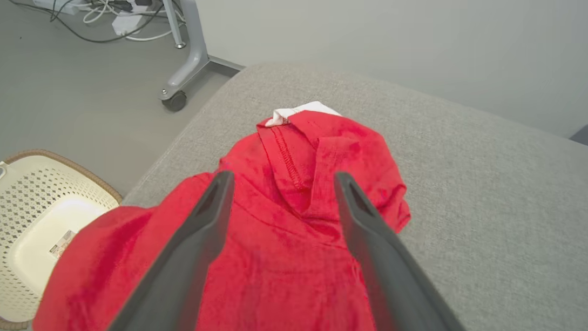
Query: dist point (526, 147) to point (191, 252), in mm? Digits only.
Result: 358
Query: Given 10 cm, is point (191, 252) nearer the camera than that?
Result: Yes
